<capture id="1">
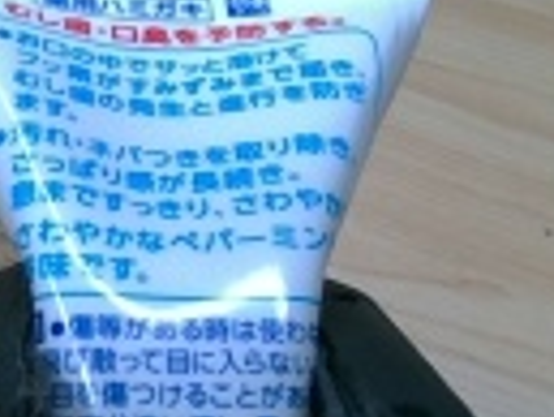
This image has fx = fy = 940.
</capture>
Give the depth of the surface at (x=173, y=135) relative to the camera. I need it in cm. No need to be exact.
9 cm.

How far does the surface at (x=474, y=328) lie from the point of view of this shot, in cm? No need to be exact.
25 cm.

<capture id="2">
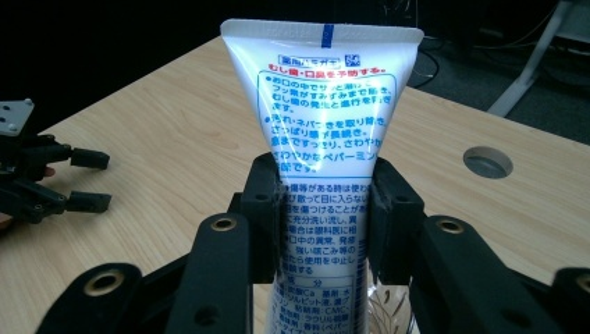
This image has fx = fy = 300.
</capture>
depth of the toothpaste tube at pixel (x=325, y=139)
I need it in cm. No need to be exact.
9 cm.

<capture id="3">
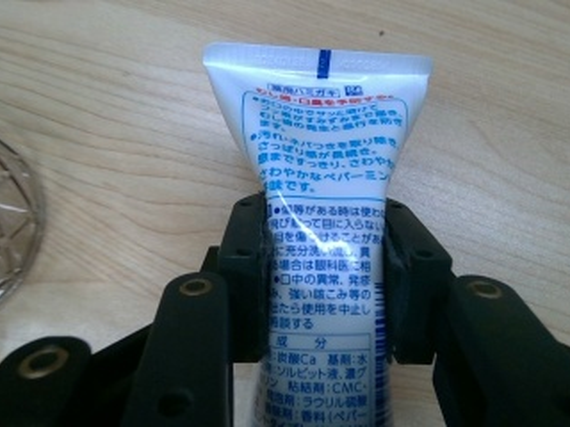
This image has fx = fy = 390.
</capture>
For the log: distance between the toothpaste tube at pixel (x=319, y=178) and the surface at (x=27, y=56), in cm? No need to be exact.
13 cm.

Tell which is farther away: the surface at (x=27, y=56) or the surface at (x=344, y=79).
The surface at (x=27, y=56).

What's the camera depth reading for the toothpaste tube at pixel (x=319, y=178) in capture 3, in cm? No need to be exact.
9 cm.

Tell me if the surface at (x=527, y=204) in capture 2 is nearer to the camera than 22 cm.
No.

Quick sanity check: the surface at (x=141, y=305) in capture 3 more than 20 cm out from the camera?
No.

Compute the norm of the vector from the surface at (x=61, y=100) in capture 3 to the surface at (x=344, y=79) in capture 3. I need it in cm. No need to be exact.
11 cm.

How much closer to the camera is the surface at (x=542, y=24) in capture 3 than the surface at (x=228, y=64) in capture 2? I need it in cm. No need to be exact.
41 cm.

